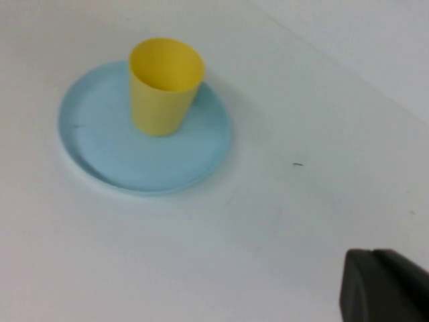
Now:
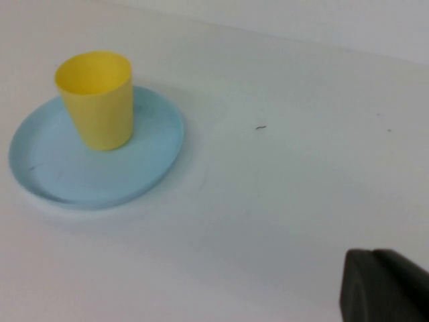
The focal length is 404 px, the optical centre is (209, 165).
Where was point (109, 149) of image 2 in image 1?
[153, 135]
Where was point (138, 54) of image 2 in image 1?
[209, 37]
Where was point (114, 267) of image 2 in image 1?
[126, 258]
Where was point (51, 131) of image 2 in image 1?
[104, 94]
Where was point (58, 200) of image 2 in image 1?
[93, 171]
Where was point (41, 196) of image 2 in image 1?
[79, 162]
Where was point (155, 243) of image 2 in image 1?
[169, 248]
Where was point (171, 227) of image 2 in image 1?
[188, 236]
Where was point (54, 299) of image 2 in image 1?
[65, 270]
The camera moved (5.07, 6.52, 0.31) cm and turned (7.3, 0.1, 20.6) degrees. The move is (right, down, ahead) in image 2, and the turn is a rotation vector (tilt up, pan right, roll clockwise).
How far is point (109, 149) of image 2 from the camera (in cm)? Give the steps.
In image 1: (153, 135)
Lens distortion: small
Without the rotation = (153, 135) rotated by (-7.3, -0.1, -20.6) degrees = (154, 207)
Parallax in y = 207 − 149 = 58 px
Pixels from centre = 207 − 165 = 42 px
Depth = (focal length × move down − pixels from centre × move ahead) ÷ parallax = (404 × 6.52 − 42 × 0.31) ÷ 58 = (2634.08 − 13.02) ÷ 58 = 2621.06 ÷ 58 = 45.2 cm
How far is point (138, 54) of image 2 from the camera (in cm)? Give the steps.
In image 1: (209, 37)
Lens distortion: small
Without the rotation = (209, 37) rotated by (-7.3, -0.1, -20.6) degrees = (174, 99)
Parallax in y = 99 − 54 = 45 px
Pixels from centre = 99 − 165 = -66 px
Depth = (focal length × move down − pixels from centre × move ahead) ÷ parallax = (404 × 6.52 − (-66) × 0.31) ÷ 45 = (2634.08 − (-20.46)) ÷ 45 = 2654.54 ÷ 45 = 59.0 cm
